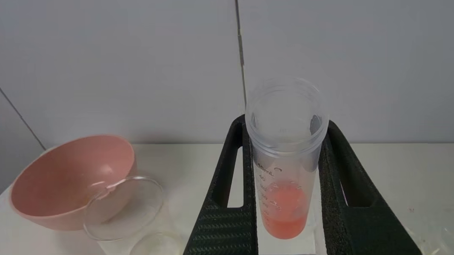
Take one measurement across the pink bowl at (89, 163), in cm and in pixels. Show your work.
Actual span ≈ 14.9 cm
Opposite edges: (31, 220), (115, 135)
Span in pixels = √((115 - 31)² + (220 - 135)²) = 120 px
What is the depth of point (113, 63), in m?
0.412
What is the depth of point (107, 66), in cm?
41.4
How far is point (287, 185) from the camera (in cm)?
11.8
